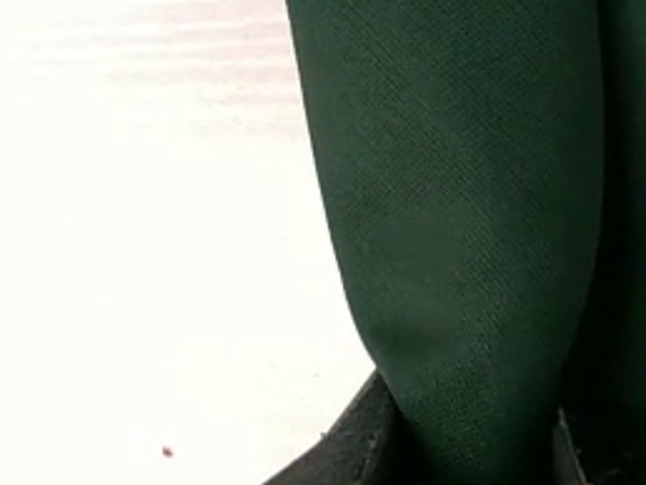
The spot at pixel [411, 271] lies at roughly 126 millimetres from the camera.
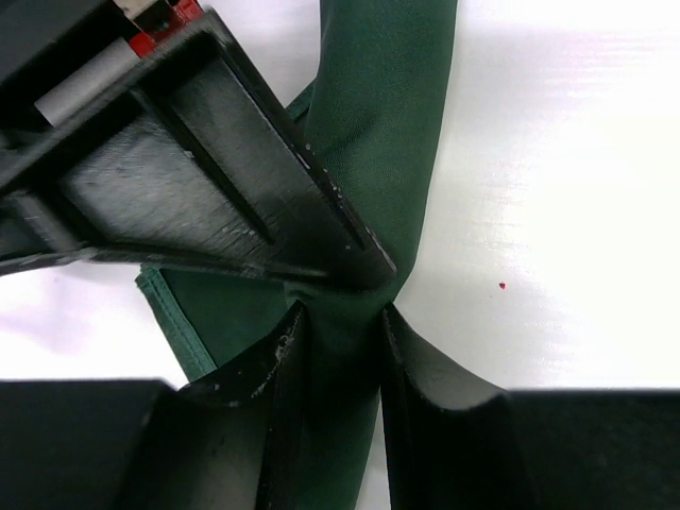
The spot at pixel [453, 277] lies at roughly 148 millimetres from the camera.
